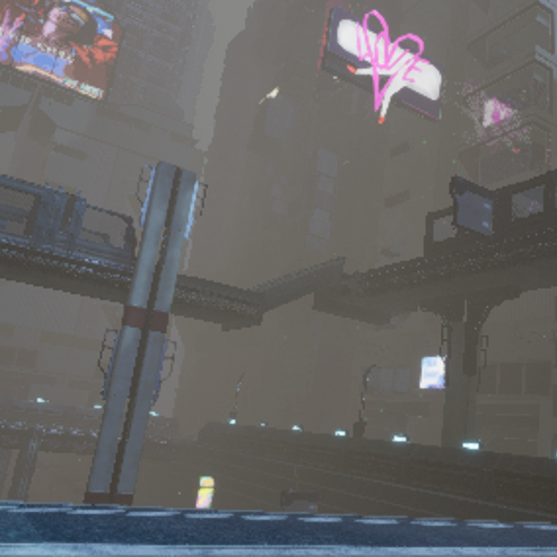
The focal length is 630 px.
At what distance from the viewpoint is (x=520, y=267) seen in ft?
99.5

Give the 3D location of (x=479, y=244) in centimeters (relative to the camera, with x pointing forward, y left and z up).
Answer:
(3056, -1026, 176)

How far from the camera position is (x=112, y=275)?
34.3 m

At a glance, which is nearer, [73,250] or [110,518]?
[110,518]

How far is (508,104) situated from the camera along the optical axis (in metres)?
54.2

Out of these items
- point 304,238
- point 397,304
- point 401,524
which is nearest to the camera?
point 401,524

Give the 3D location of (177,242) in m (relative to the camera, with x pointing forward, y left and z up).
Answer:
(34.81, 5.19, 2.02)

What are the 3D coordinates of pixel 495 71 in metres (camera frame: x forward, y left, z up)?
(56.00, -20.41, 19.39)

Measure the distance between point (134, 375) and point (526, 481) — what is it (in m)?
19.3

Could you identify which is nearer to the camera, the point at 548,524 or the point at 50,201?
the point at 548,524

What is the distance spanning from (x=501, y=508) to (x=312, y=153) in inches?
2306

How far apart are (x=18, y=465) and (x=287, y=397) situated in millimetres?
29002

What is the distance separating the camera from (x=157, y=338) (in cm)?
3355

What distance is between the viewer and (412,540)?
12.4 meters

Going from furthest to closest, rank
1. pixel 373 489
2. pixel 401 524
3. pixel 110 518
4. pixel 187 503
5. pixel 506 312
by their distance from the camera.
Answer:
pixel 187 503
pixel 506 312
pixel 373 489
pixel 401 524
pixel 110 518

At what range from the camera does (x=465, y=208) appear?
98.4ft

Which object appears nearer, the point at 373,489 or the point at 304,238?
the point at 373,489

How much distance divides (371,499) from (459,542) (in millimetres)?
22363

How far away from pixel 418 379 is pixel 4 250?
1432 inches

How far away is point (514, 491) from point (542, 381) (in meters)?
19.7

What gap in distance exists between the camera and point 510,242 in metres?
29.3

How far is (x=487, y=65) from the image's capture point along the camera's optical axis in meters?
58.1

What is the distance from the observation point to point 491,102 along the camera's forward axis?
185 feet
